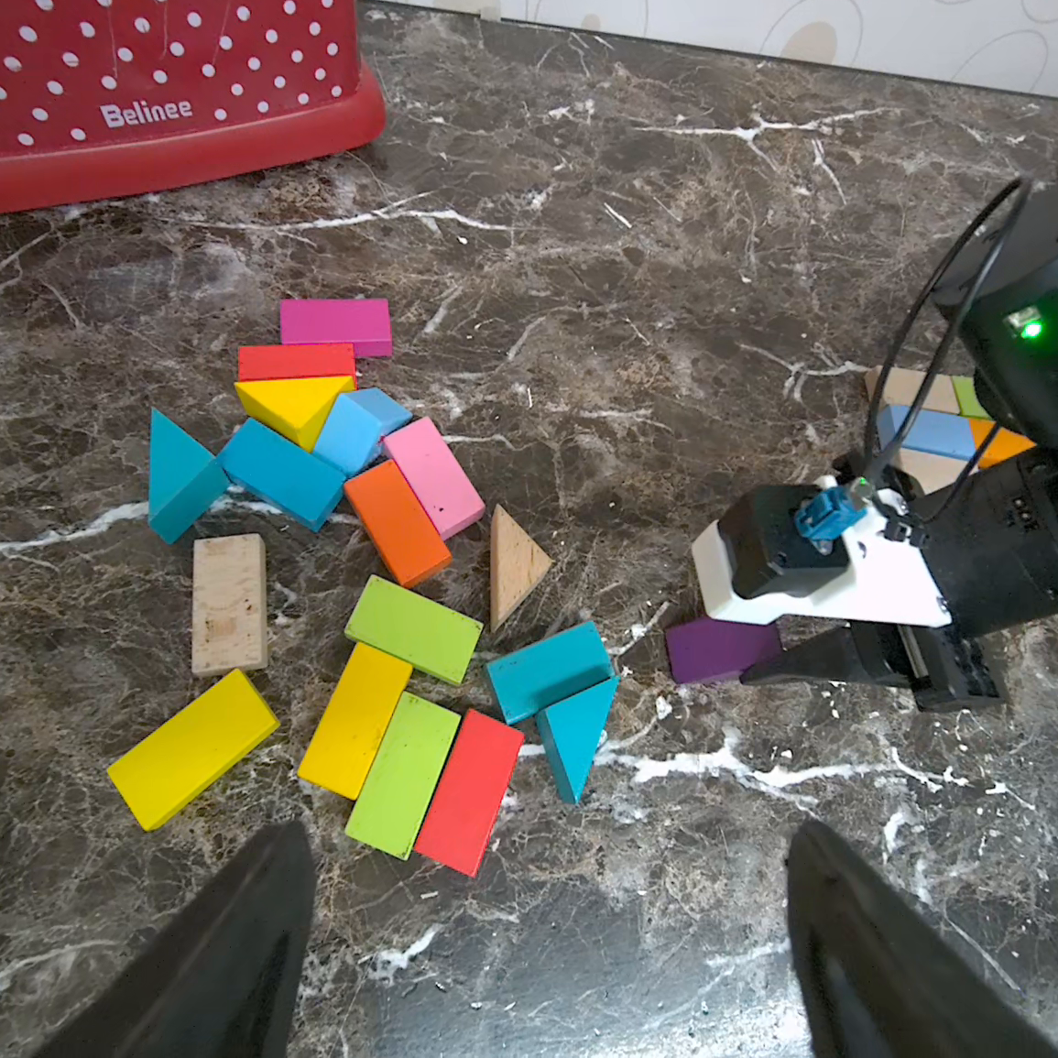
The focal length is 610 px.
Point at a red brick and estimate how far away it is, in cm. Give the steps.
Pixel: (469, 790)
Endpoints: (438, 780), (501, 804)
Span in the image = √((501 − 438)² + (804 − 780)²) = 67 px
True span ≈ 3.0 cm
Distance = focal length × true span ÷ span in the image = 610 × 3.0 ÷ 67 = 27.3 cm
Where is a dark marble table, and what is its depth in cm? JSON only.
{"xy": [620, 245], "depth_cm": 44.0}
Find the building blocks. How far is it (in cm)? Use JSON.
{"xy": [400, 519], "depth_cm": 31.7}
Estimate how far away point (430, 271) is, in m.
0.40
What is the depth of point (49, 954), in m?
0.24
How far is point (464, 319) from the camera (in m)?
0.39
